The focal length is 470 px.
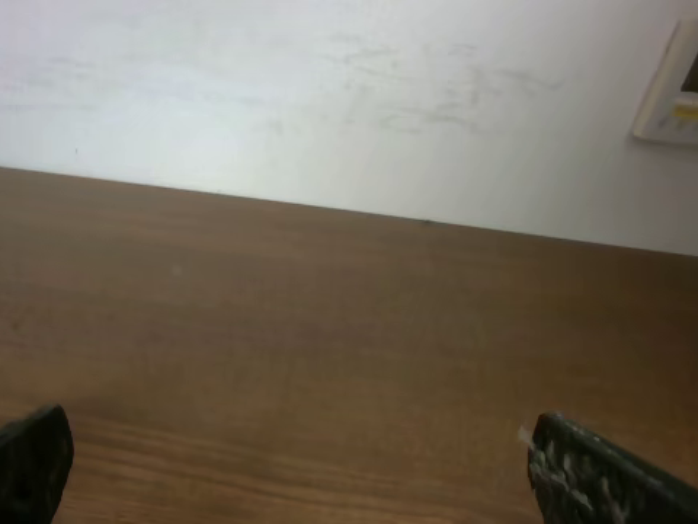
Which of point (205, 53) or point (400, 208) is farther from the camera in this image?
point (400, 208)

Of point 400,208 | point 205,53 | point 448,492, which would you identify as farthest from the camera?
point 400,208

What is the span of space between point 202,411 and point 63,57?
19.07 inches

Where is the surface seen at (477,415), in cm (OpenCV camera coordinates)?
(9.1, 10.9, 34.6)

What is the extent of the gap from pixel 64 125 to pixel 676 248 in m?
0.814

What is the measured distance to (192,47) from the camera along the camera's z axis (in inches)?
21.02

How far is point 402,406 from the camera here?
0.340m

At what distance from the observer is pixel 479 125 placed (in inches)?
22.80

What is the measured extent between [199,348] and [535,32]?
1.578ft

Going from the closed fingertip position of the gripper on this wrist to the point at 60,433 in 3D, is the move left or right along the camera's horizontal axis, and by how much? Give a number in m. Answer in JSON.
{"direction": "left", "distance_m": 0.046}

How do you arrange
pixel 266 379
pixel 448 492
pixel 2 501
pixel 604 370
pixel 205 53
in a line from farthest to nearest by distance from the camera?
1. pixel 205 53
2. pixel 604 370
3. pixel 266 379
4. pixel 448 492
5. pixel 2 501

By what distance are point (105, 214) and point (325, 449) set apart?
1.280 feet

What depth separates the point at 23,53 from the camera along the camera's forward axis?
53.2 cm

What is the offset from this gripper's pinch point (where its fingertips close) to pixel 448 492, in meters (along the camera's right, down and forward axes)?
(0.068, 0.102, 0.192)

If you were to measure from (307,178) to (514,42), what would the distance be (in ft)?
0.920

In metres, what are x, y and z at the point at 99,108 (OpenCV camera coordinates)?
(-0.314, -0.194, 0.565)

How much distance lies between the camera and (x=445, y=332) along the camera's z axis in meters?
0.426

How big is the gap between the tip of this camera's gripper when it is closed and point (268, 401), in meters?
0.242

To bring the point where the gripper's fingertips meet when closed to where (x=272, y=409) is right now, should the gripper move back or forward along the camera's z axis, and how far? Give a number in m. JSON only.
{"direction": "forward", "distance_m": 0.222}

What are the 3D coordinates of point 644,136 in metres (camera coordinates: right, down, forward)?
(0.340, -0.146, 0.576)

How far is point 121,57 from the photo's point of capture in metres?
0.537

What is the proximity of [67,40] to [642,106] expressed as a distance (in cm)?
67.2

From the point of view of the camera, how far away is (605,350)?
441 millimetres

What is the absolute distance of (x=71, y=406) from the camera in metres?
0.290

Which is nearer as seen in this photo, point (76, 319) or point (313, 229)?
point (76, 319)

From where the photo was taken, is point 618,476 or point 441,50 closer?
point 618,476

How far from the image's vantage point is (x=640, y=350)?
450mm
